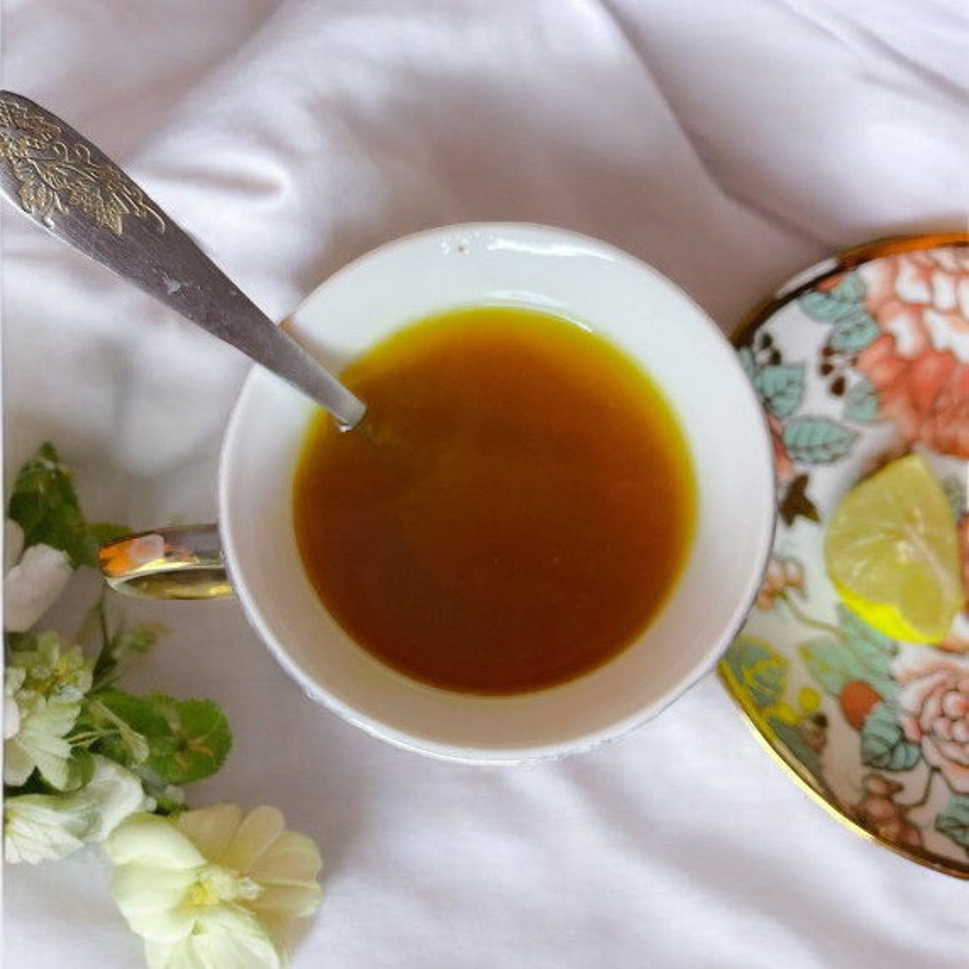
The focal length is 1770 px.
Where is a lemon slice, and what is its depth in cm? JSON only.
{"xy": [898, 553], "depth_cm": 32.7}
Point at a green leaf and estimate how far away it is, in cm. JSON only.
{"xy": [165, 734], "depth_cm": 30.7}
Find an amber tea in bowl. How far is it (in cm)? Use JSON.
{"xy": [498, 498], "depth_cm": 31.2}
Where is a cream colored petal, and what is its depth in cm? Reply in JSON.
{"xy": [151, 844], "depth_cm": 29.9}
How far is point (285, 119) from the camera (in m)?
0.32
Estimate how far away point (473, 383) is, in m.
0.32
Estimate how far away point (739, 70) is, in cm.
34.9
